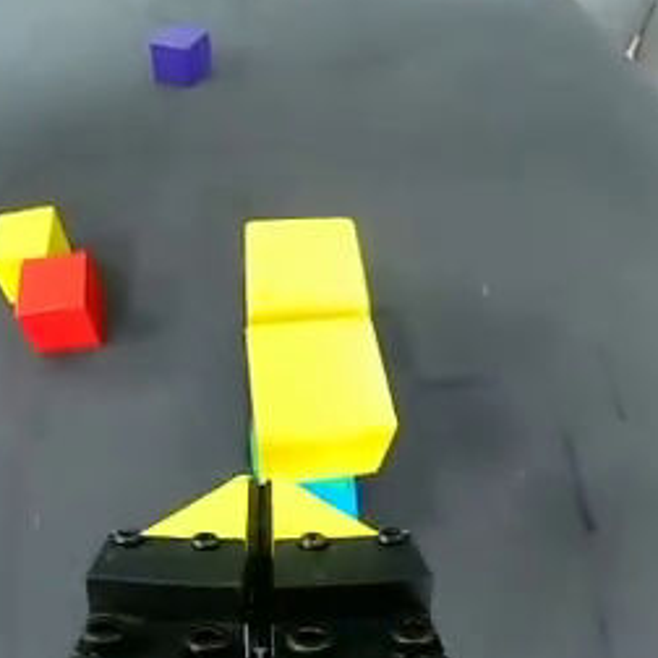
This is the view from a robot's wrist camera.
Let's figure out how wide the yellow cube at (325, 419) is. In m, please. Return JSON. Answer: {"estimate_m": 0.030}
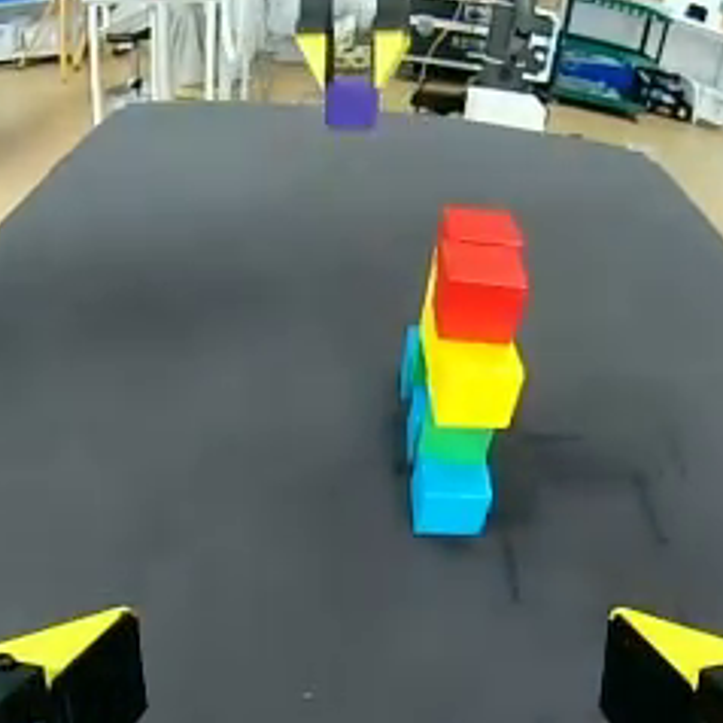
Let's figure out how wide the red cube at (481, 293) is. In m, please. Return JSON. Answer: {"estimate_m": 0.035}
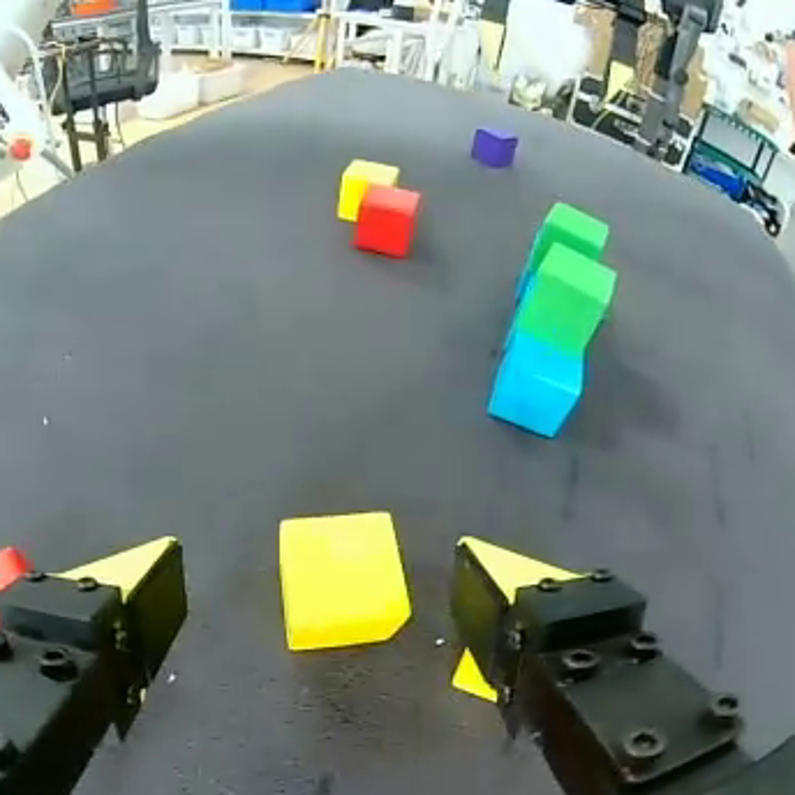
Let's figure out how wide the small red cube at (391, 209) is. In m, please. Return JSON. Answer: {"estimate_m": 0.030}
